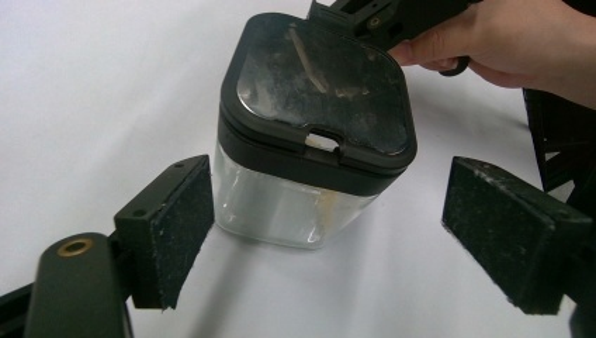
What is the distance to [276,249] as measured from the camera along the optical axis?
0.168m

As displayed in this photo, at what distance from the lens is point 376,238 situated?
0.627ft

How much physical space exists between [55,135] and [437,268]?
239 mm

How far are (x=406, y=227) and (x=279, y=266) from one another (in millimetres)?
92

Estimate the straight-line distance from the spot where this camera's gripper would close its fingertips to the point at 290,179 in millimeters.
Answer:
15

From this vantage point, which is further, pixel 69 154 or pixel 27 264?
pixel 69 154

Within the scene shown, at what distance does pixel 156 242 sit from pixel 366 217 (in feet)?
0.495

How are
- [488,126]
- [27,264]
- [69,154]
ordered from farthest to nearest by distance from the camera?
1. [488,126]
2. [69,154]
3. [27,264]

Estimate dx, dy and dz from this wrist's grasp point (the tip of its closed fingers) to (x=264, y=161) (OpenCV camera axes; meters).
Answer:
(-0.022, -0.005, 0.001)

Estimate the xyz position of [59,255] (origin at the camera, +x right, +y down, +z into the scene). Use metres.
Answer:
(-0.048, 0.017, 0.061)

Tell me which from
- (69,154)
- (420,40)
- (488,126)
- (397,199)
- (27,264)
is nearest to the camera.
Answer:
(27,264)

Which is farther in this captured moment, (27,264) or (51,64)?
(51,64)

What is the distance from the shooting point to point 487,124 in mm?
295

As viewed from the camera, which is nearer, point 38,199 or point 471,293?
point 38,199

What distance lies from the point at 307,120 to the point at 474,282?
0.166 metres

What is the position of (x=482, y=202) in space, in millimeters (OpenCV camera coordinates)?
(52, 9, 85)

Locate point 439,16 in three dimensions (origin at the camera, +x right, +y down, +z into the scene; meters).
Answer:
(0.079, -0.086, 0.170)

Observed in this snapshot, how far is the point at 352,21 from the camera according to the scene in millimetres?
179

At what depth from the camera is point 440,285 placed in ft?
0.612

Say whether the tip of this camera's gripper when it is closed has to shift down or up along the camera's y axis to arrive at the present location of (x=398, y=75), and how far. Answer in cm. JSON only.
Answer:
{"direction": "up", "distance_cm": 4.4}

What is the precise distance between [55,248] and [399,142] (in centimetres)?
10.7

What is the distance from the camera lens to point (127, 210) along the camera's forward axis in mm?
69

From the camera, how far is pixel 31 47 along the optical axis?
7.70 inches

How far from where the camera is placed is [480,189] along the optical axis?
8.6cm

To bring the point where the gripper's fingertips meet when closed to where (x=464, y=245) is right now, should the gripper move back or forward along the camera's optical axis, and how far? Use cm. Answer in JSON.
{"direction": "back", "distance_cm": 1.9}

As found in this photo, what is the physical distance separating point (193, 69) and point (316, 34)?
0.432 feet

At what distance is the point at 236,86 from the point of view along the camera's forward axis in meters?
0.103
